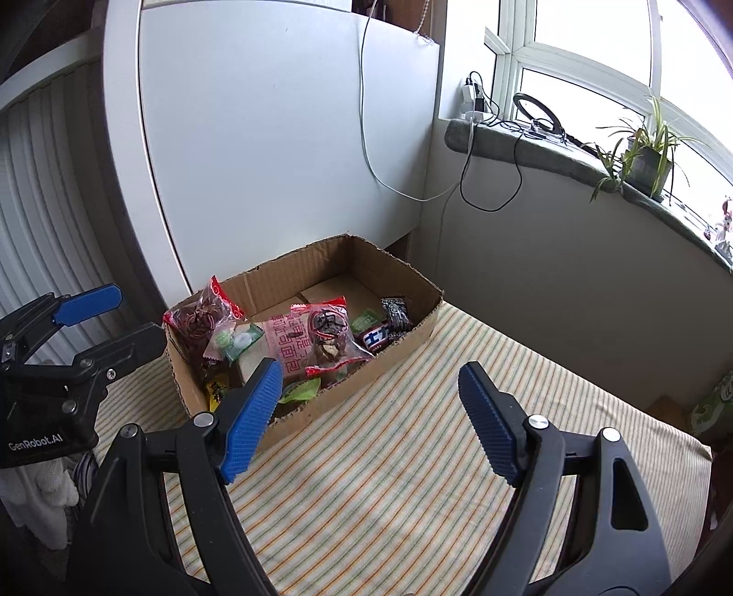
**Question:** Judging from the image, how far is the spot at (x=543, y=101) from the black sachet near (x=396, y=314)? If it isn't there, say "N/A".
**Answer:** 51.4 inches

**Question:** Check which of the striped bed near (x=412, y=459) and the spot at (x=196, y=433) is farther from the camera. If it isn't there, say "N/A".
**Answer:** the striped bed near (x=412, y=459)

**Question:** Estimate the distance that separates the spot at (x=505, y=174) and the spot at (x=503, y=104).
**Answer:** 30.7 inches

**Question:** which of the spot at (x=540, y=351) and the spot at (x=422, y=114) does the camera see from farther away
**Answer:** the spot at (x=540, y=351)

